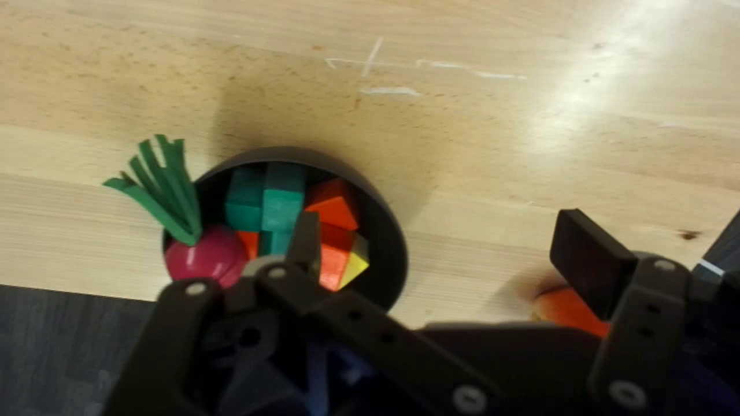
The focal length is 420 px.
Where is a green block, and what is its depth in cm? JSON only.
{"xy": [284, 192], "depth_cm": 29.1}
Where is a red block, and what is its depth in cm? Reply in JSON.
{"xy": [330, 200], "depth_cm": 30.3}
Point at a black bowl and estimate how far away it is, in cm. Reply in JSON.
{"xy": [378, 283], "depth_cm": 31.9}
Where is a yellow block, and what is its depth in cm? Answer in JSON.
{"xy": [358, 262], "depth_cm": 31.7}
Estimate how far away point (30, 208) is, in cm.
35.6
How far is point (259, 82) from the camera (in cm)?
30.1
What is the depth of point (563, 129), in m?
0.32
